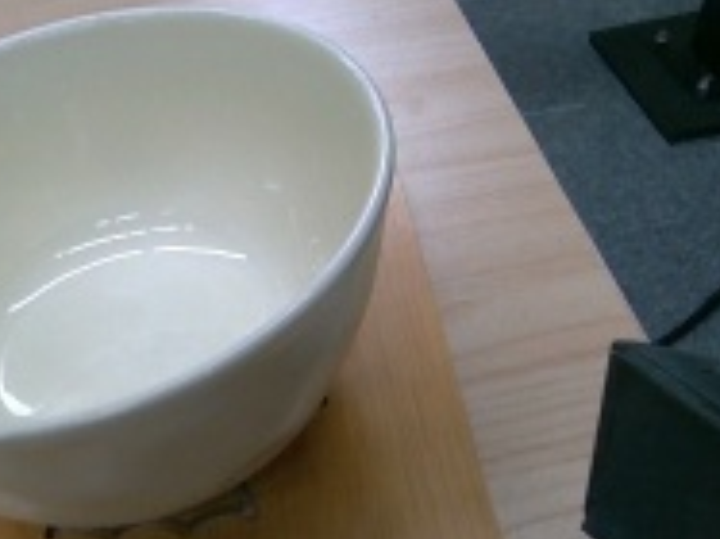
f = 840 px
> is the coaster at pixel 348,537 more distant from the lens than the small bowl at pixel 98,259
no
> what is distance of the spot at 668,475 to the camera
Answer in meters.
0.086 meters
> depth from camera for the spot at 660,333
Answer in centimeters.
107.1 centimeters
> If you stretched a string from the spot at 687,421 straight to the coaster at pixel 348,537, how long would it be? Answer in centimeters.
9.8 centimeters
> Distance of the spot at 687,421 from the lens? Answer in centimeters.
8.4 centimeters
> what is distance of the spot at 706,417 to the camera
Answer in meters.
0.082 meters
